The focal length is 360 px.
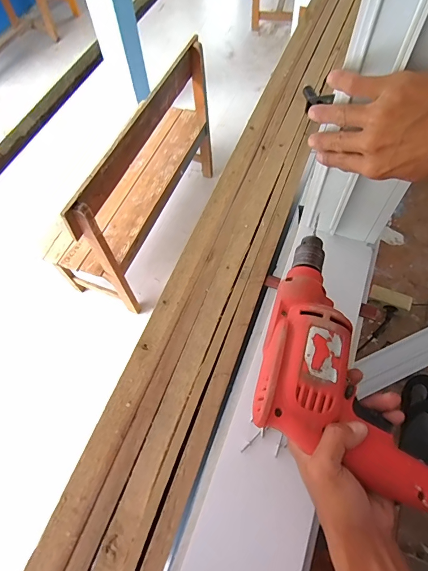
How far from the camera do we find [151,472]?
0.407 meters

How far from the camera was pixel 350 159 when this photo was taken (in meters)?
0.336

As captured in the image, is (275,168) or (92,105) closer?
(275,168)

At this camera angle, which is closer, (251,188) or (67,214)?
(251,188)

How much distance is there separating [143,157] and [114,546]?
159.0cm

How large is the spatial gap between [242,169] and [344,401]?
438 millimetres

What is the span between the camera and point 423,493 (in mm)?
286

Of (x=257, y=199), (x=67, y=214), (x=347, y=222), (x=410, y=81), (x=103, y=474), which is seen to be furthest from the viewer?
(x=67, y=214)

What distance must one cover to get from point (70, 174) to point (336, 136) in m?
2.495

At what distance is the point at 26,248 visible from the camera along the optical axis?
94.80 inches

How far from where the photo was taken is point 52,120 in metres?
2.386

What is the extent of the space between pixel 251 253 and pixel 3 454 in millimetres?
2151

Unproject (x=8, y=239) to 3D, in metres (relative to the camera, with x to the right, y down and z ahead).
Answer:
(-1.318, -0.296, 2.316)

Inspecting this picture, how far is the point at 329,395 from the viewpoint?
306 mm

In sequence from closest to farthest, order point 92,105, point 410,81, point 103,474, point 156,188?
point 410,81 < point 103,474 < point 156,188 < point 92,105

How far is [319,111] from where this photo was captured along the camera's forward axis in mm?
347

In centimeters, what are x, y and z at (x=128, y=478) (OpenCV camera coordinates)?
(-9.7, 21.7, 40.6)

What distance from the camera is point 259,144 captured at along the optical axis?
637 millimetres

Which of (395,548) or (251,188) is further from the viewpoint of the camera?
(251,188)

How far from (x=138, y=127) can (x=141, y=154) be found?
376 millimetres

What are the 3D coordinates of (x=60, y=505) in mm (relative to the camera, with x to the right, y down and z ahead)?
(-170, 243, 398)

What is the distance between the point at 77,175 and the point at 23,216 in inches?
17.96

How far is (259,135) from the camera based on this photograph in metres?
0.652
